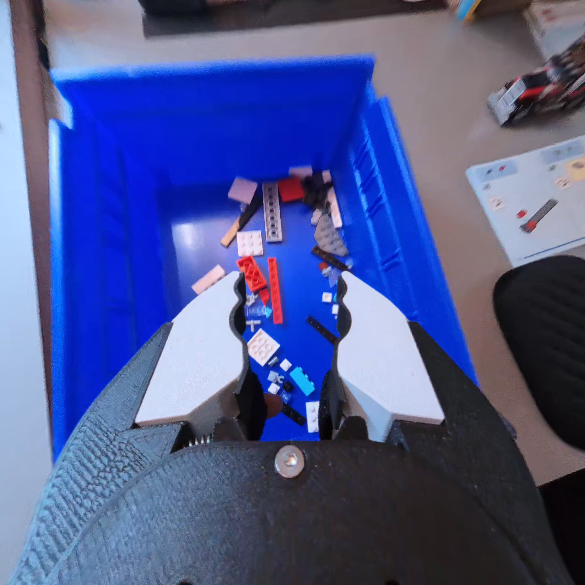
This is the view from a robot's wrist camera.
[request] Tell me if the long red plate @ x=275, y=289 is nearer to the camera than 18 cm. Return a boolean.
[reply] False
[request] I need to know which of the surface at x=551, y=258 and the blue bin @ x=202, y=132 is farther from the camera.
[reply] The surface at x=551, y=258
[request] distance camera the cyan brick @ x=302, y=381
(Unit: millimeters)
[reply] 220 mm
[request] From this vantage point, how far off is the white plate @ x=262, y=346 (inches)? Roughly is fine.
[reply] 9 in
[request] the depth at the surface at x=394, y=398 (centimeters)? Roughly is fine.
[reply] 7 cm
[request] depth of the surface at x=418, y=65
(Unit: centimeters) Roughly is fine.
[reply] 31 cm
